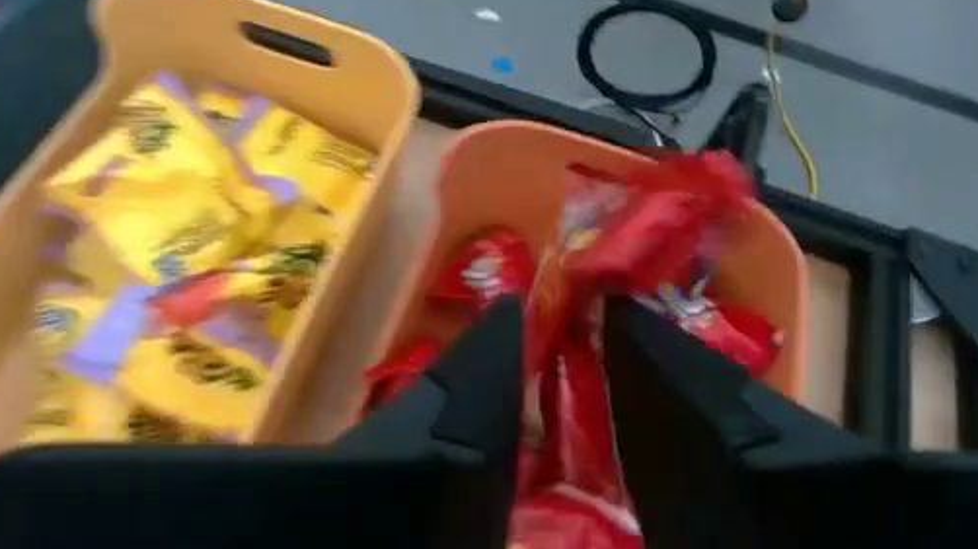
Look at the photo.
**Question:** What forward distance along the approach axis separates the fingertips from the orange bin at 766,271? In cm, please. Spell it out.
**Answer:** Twelve centimetres.

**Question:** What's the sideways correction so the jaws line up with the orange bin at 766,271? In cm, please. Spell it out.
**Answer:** Nine centimetres right.

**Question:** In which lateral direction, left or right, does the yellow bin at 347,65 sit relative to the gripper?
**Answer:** Left.

